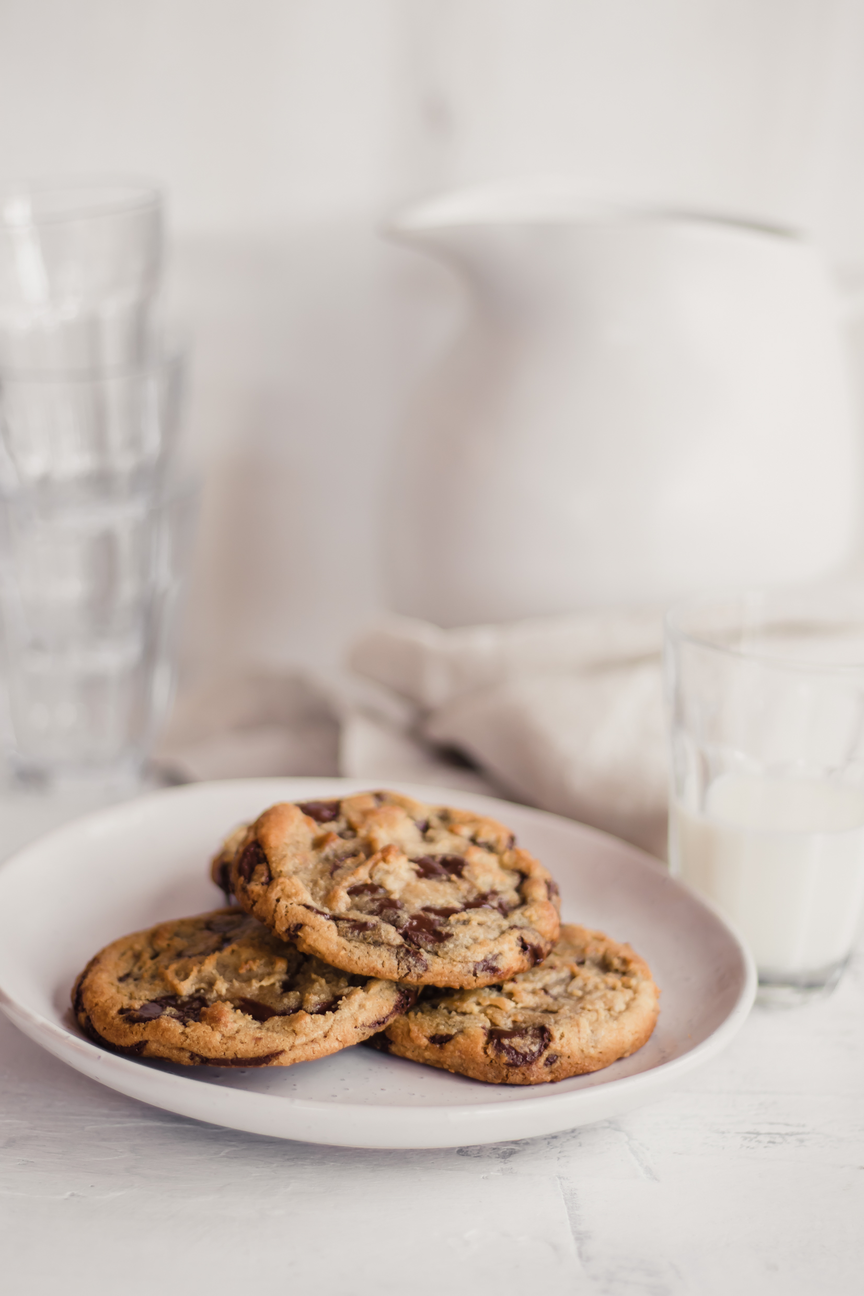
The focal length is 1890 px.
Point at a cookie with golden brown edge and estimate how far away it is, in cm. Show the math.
Pixel: (226, 997)
Edge pixels: (75, 986), (410, 1005)
Span in the image = √((410 - 75)² + (1005 - 986)²) = 336 px
Actual span ≈ 8.7 cm
Distance from the camera = focal length × actual span / span in the image = 1890 × 8.7 / 336 = 48.9 cm
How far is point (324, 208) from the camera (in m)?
0.876
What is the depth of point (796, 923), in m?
0.577
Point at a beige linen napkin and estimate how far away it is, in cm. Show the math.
Pixel: (456, 704)
Edge pixels: (172, 719), (662, 716)
Span in the image = √((662 - 172)² + (719 - 716)²) = 490 px
Actual span ≈ 18.7 cm
Distance from the camera = focal length × actual span / span in the image = 1890 × 18.7 / 490 = 72.1 cm
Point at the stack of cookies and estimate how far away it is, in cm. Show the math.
Pixel: (373, 953)
Edge pixels: (93, 958), (643, 963)
Span in the image = √((643 - 93)² + (963 - 958)²) = 550 px
Actual span ≈ 14.5 cm
Distance from the camera = focal length × actual span / span in the image = 1890 × 14.5 / 550 = 49.8 cm
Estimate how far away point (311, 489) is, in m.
0.932
